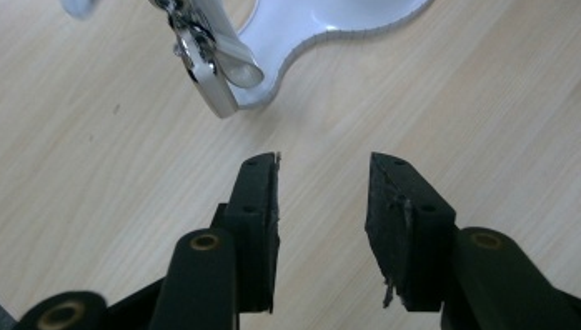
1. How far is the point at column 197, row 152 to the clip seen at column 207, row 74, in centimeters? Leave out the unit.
12.2
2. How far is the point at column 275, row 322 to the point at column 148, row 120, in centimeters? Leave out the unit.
19.7
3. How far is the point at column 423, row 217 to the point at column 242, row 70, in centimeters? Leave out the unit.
19.5
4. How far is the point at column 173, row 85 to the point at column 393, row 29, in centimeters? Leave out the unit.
19.3
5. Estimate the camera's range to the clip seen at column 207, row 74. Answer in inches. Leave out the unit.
7.6
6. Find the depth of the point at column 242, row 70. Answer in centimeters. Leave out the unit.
24.4
